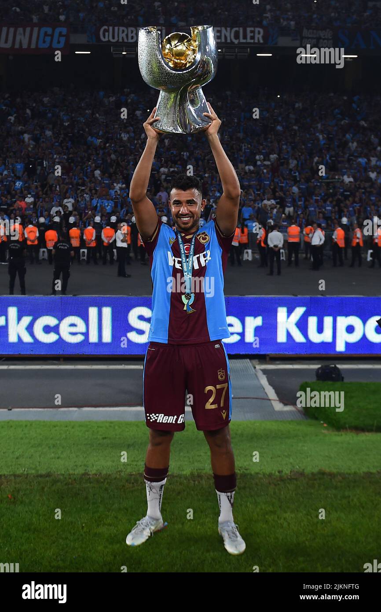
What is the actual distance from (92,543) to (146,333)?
27.1 feet

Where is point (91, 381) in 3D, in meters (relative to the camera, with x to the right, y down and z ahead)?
(-1.68, 1.29, 11.19)

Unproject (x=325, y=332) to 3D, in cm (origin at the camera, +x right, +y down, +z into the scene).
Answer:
(248, 49, 1201)

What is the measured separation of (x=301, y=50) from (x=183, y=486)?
3325 centimetres

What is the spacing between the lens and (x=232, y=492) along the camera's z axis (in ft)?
12.9

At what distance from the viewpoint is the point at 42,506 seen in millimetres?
4352

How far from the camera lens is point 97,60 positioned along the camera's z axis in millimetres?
36906

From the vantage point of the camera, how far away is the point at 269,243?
21531mm

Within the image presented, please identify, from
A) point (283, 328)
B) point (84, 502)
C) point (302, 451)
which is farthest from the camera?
point (283, 328)

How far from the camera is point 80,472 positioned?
17.6ft

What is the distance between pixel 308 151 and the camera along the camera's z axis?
1225 inches

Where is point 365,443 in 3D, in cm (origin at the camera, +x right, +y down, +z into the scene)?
(186, 146, 698)

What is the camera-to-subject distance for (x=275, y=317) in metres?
11.8

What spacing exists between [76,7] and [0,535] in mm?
36230

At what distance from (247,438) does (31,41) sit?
1226 inches

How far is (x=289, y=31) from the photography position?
33875 millimetres

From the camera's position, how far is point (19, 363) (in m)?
12.4

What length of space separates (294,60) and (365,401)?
3228cm

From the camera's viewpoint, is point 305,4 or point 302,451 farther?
point 305,4

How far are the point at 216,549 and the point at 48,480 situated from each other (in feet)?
5.95

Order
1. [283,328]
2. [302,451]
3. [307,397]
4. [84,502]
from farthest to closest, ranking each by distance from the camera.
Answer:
1. [283,328]
2. [307,397]
3. [302,451]
4. [84,502]

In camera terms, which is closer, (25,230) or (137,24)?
(25,230)
